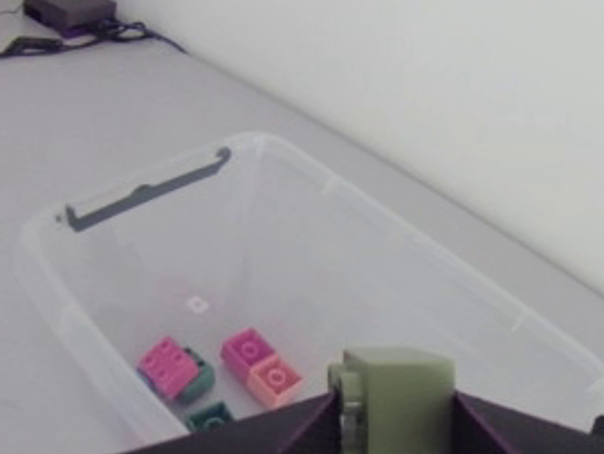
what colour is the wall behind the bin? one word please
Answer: white
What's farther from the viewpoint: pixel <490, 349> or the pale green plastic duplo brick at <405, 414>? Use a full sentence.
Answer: Of the two, pixel <490, 349> and the pale green plastic duplo brick at <405, 414>, the farther is pixel <490, 349>.
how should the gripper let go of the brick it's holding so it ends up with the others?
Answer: lower it into the bin, then open
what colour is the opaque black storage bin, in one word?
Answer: clear
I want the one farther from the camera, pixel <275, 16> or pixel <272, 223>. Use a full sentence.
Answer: As for pixel <275, 16> and pixel <272, 223>, the farther away is pixel <275, 16>.
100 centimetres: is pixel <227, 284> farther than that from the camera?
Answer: nope
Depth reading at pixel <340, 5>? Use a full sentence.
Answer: From the lens, pixel <340, 5> is about 67.2 centimetres away.
